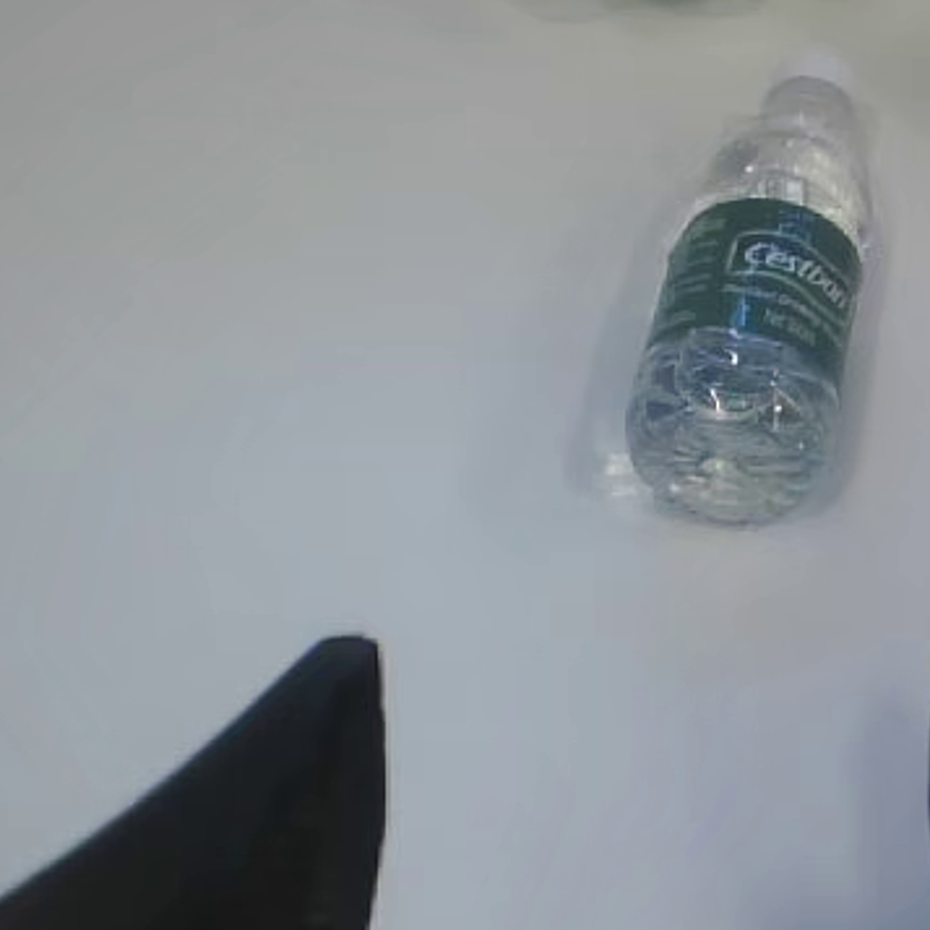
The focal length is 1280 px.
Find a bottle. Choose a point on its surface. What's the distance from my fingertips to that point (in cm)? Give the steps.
Where the fingertips would meet: at (657, 726), depth ~ 12.0 cm
Bottle: at (733, 410), depth ~ 35.1 cm
Ahead = object depth - fingertip depth = 35.1 - 12.0 = 23.1 cm
Right of the fingertips ~ 2.5 cm
Down from the fingertips ~ -2.6 cm
Total distance = sqrt(ahead**2 + right**2 + down**2) = sqrt(23.1**2 + 2.5**2 + (-2.6)**2) = 23.4 cm
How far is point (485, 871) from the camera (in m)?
0.331
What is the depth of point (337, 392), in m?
0.427
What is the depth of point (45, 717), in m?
0.363
